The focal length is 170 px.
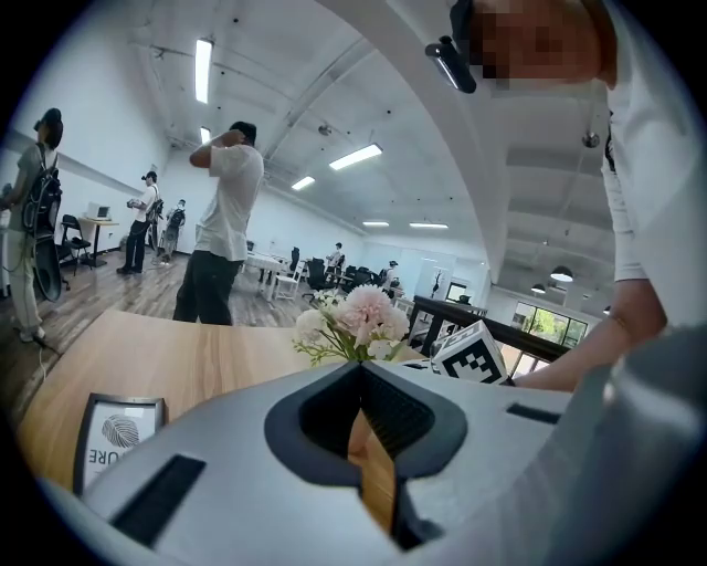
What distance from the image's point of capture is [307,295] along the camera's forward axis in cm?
382.5

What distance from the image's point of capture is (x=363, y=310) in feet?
0.654

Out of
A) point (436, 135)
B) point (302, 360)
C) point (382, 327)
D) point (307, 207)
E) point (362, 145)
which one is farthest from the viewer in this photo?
point (307, 207)

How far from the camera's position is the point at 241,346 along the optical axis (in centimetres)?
38.7

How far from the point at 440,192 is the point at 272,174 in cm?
460.9

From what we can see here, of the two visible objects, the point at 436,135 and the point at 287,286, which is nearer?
the point at 436,135

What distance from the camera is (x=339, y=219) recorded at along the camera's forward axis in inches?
224.87

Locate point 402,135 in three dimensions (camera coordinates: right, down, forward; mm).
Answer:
(832, -2523, 2271)

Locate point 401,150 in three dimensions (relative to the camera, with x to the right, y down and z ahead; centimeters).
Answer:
(91.2, -253.0, 267.8)

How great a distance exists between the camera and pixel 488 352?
5.89 inches

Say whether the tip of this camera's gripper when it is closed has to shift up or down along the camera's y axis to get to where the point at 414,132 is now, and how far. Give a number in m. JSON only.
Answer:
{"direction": "up", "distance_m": 2.527}

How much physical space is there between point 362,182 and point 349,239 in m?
2.103

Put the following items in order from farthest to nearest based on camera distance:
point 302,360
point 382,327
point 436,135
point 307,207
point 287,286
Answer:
point 307,207
point 287,286
point 436,135
point 302,360
point 382,327

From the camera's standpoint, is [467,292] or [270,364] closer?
[270,364]

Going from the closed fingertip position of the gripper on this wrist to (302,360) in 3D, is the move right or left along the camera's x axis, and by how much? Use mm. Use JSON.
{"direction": "left", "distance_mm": 159}

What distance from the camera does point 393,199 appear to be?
186.15 inches

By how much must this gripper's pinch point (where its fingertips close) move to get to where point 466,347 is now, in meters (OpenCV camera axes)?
(0.120, 0.022, 0.052)

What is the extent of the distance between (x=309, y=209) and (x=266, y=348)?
567.9cm

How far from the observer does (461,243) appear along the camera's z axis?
456.4 centimetres

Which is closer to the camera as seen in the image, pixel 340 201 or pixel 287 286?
pixel 287 286

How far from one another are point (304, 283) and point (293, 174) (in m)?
3.422

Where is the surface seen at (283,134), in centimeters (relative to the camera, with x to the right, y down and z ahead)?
(-145.9, -303.2, 261.0)

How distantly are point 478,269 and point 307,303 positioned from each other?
15.965 feet

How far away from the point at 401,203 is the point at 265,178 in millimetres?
4200

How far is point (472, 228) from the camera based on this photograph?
176.85 inches

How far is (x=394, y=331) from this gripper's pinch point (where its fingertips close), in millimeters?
98

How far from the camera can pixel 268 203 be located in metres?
4.469
